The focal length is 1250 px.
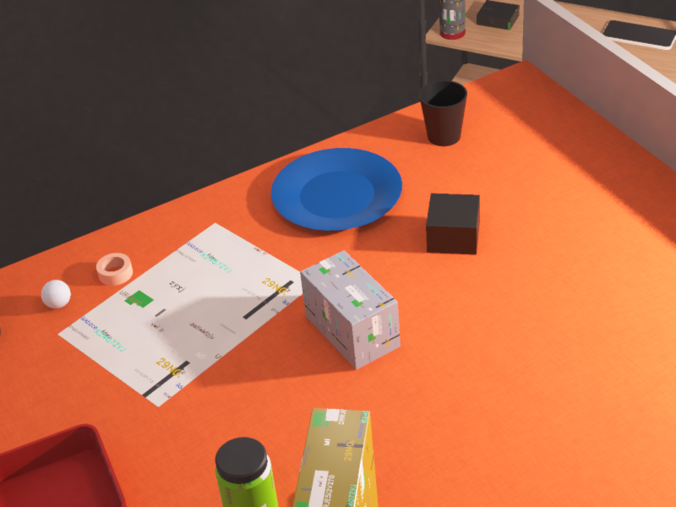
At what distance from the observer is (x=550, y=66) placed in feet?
6.812

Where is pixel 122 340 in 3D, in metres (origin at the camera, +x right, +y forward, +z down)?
(-0.292, 1.700, 0.117)

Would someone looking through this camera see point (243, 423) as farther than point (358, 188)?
No

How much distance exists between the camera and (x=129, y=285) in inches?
70.15

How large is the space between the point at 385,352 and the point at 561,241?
32.7 cm

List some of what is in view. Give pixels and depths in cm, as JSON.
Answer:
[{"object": "box", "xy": [453, 223], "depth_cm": 175.0}, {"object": "ball", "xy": [56, 294], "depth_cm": 173.0}]

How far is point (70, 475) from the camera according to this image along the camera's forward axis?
5.011ft

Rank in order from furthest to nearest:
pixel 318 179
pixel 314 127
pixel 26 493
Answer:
pixel 314 127 → pixel 318 179 → pixel 26 493

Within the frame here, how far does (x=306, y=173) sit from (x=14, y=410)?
0.582m

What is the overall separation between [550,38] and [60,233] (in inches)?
61.90

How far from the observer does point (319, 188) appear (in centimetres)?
190.9

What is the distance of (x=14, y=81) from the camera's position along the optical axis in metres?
3.724

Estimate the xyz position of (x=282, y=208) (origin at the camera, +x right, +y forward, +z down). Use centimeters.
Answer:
(-8.2, 186.1, -6.7)

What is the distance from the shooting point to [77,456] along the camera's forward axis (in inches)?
60.96

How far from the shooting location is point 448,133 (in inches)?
76.71

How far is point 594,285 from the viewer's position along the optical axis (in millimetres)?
1711

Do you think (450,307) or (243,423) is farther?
(450,307)

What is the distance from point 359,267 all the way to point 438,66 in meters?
2.059
